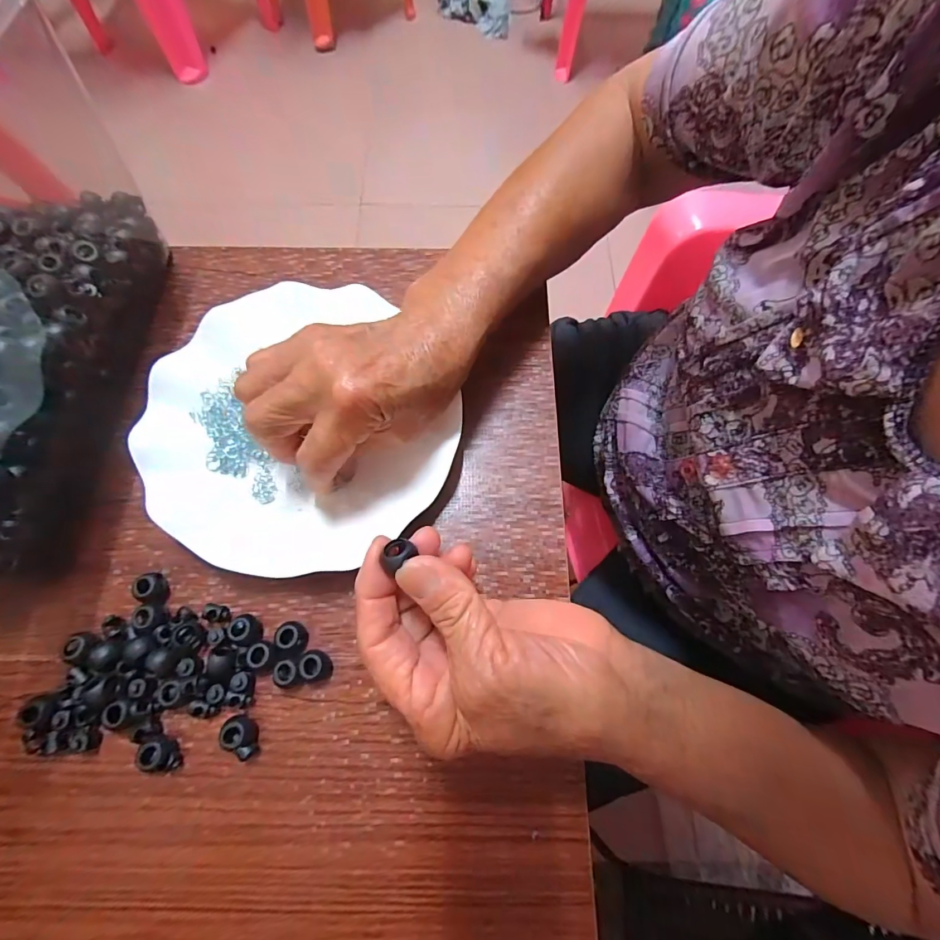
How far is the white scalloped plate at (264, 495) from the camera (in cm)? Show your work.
Endpoints: (127, 436), (461, 436)
Real size ≈ 20.2 cm
Apparent size = 461 - 127 = 334 px
Focal length ≈ 440 px
Depth = focal length × real size / apparent size = 440 × 20.2 / 334 = 26.6 cm
